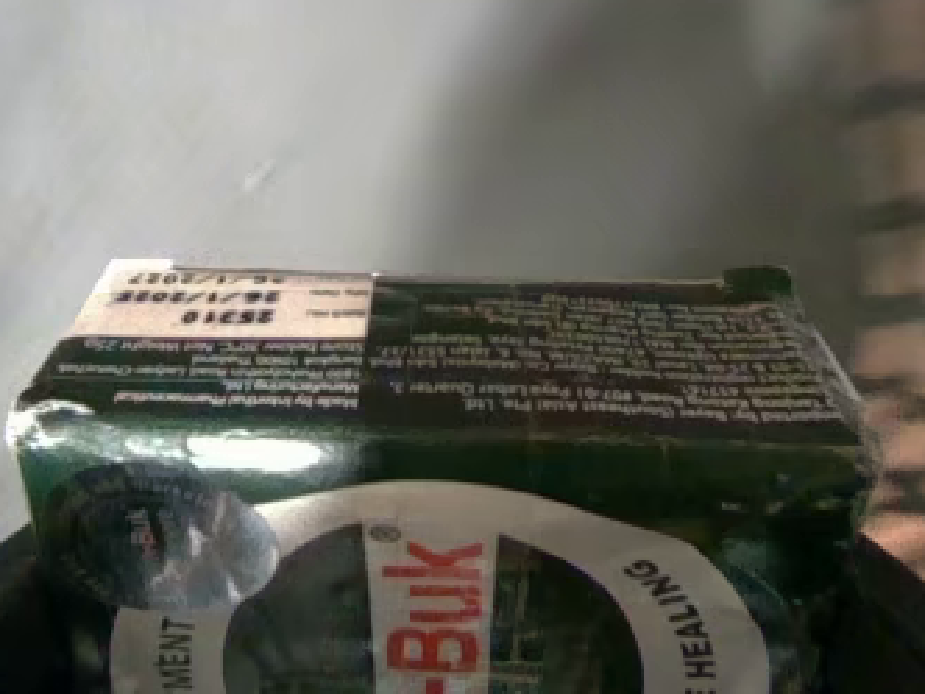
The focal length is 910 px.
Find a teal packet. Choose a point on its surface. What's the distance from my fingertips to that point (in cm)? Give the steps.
Where the fingertips would meet: at (406, 537), depth: about 9.5 cm
Teal packet: at (419, 494), depth: about 6.5 cm
Forward = object depth - fingertip depth = 6.5 - 9.5 = -3.0 cm
Right of the fingertips: about 0.1 cm
Down from the fingertips: about -1.4 cm
Distance = sqrt(forward^2 + right^2 + down^2) = sqrt((-3.0)^2 + 0.1^2 + (-1.4)^2) = 3.3 cm
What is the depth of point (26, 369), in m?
0.24
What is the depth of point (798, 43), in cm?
27.5
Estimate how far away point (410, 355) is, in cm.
7.3
